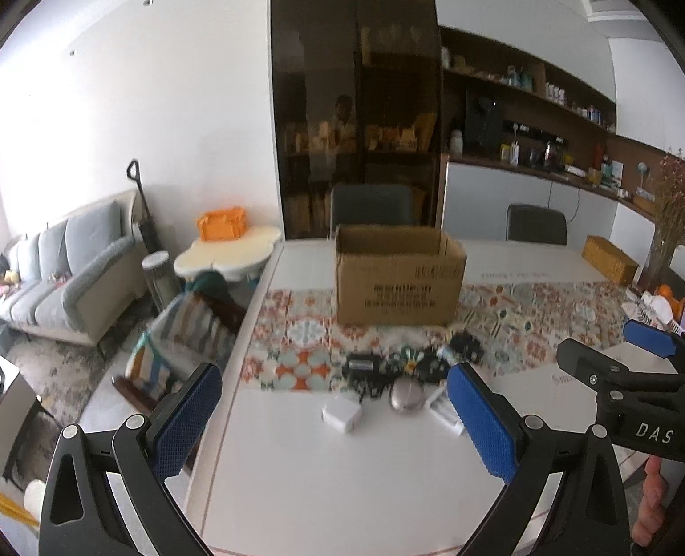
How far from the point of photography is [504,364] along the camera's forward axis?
1.368ft

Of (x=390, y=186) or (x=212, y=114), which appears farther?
(x=212, y=114)

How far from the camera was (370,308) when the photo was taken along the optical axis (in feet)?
1.63

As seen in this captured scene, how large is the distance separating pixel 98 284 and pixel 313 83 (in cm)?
170.4

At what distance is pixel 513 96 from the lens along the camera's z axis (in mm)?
1268

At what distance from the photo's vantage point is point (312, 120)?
121.9 centimetres

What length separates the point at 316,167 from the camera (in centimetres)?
135.8

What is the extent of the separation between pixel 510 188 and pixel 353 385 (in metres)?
1.37

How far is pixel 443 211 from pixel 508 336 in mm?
966

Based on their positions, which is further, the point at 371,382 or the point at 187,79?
the point at 187,79

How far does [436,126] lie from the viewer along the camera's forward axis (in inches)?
46.92

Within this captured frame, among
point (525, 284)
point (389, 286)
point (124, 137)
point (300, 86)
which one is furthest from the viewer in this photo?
point (124, 137)

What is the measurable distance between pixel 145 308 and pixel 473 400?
90.67 inches

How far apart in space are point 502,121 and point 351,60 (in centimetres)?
102.4

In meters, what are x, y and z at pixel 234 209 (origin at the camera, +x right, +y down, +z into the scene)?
(-0.704, -0.452, 1.656)

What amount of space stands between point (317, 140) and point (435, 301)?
113.4 centimetres

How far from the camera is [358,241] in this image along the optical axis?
583 millimetres

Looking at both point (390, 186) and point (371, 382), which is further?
point (390, 186)

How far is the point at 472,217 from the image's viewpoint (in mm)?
1309

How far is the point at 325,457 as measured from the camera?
300 mm

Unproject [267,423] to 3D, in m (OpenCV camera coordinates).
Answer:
(-0.106, 0.208, 0.342)

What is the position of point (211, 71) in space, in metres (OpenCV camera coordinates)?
(-0.833, -1.359, 1.248)

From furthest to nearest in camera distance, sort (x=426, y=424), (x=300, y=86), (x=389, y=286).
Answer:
(x=300, y=86) → (x=389, y=286) → (x=426, y=424)
